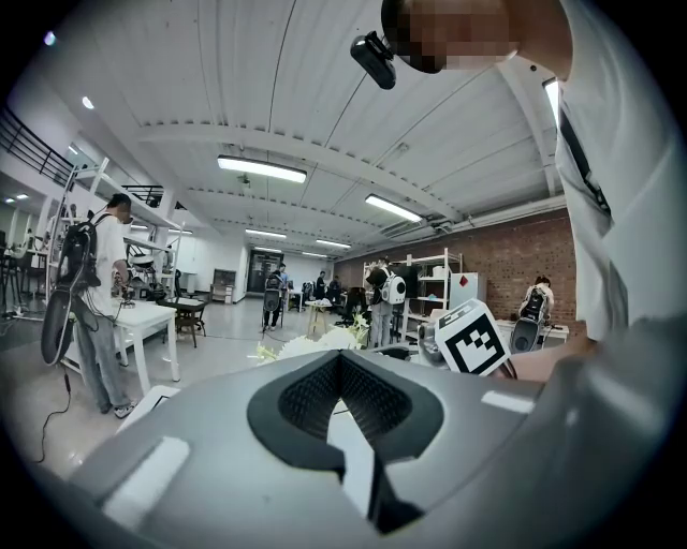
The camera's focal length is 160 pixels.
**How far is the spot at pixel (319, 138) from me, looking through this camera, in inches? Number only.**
66.9

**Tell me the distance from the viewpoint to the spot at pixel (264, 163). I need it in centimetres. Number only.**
171.6

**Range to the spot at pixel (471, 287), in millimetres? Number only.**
2344

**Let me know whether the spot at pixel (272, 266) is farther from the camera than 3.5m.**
yep

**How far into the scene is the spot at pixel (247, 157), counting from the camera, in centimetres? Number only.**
197.2

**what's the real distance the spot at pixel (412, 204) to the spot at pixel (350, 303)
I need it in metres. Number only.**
2.871

